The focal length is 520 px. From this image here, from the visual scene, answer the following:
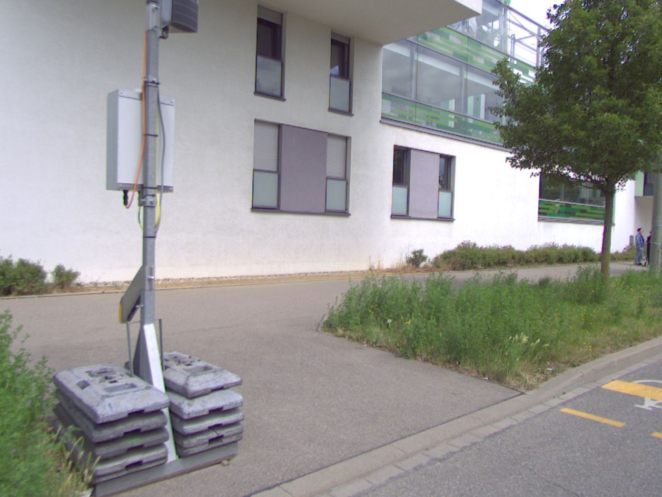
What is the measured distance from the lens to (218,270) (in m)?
12.7

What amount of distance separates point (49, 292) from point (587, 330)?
339 inches

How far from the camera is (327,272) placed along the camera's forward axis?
15.0m

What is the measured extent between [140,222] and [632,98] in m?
9.99

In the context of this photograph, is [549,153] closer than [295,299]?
No

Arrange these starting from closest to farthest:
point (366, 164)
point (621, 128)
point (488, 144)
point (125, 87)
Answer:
point (125, 87), point (621, 128), point (366, 164), point (488, 144)

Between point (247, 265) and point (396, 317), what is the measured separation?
6183mm

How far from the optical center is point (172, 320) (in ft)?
24.0

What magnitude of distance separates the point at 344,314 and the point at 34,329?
4038mm

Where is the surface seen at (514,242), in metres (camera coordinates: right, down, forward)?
(7.65, -0.26, 22.53)

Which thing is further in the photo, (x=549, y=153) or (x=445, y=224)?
(x=445, y=224)

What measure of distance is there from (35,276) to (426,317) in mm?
6515

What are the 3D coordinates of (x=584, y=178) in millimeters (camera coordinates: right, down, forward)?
(5279, -1412, 11280)

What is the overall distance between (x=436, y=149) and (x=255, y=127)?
7634 mm

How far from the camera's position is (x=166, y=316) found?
7.53 meters

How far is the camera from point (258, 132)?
13461 mm

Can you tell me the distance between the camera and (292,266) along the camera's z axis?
14248 millimetres

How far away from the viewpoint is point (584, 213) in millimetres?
27486

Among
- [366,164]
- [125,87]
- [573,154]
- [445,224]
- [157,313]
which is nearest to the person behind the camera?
[125,87]

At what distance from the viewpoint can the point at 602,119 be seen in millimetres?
9792

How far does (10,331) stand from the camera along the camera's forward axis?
20.2ft

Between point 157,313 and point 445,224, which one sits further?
point 445,224

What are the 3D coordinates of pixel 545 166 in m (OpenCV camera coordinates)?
(4.91, -1.82, 12.32)
